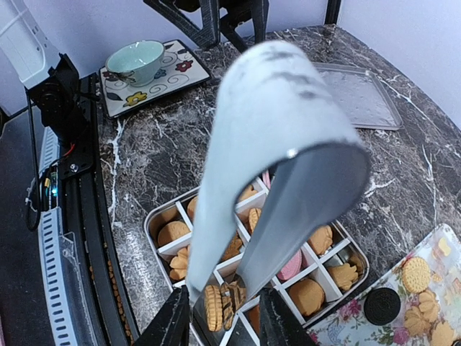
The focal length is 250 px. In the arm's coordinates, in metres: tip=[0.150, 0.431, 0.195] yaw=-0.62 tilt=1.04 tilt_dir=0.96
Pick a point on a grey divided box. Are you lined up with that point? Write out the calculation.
Grey divided box: pixel (314, 267)
Spot straight below the gripper: (229, 312)
Error right in the image ≈ 0.084 m
Error up in the image ≈ 0.037 m
Image right, in the arm's axes = (cos(yaw), sin(yaw)) = (cos(-0.62), sin(-0.62)) = (0.814, -0.581)
Image up, in the arm's axes = (-sin(yaw), cos(yaw)) = (0.581, 0.814)
Move = error right × image right + error up × image up = 0.084 × (0.814, -0.581) + 0.037 × (0.581, 0.814) = (0.090, -0.019) m
Goal = tip + move = (0.150, 0.431) + (0.090, -0.019) = (0.240, 0.412) m
Length of the move = √(0.090² + (-0.019)²) = 0.092 m
Lined up (within 0.02 m)? 0.092 ≥ 0.02, so no
